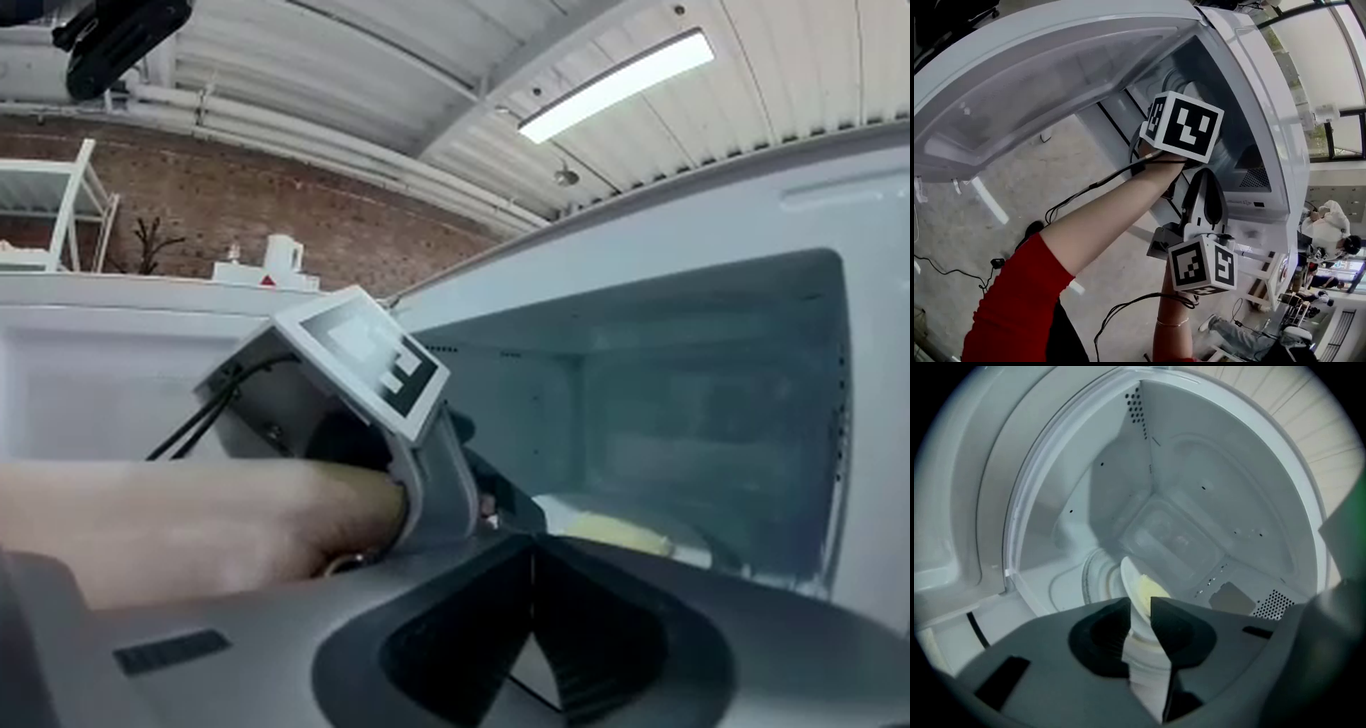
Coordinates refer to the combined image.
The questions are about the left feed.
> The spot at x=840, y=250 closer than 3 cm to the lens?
Nope
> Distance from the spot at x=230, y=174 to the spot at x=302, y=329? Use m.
2.514 m
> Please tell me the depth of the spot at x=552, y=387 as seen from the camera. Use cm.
38.5 cm
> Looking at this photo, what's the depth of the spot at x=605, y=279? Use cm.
10.8 cm
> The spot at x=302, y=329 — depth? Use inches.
4.6 in
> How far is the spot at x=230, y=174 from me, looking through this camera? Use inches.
74.3 in
